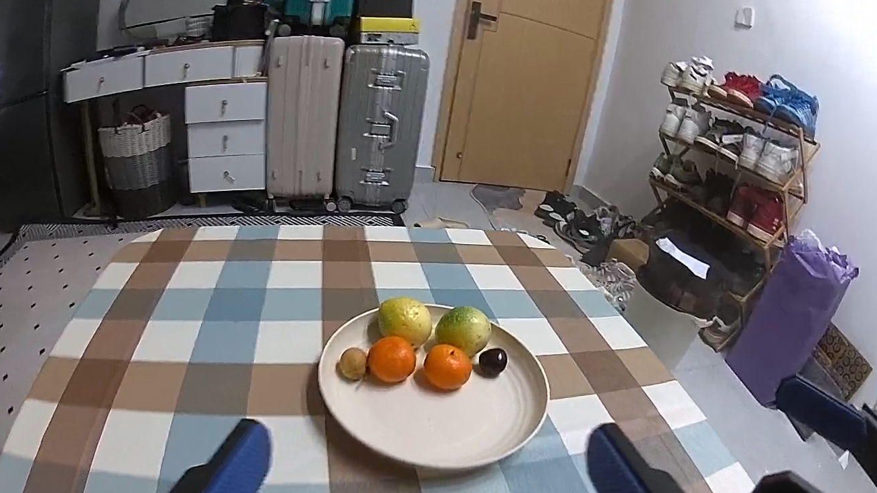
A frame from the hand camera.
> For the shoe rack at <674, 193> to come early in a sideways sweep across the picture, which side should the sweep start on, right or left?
Right
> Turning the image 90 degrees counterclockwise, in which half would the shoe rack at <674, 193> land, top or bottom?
Top
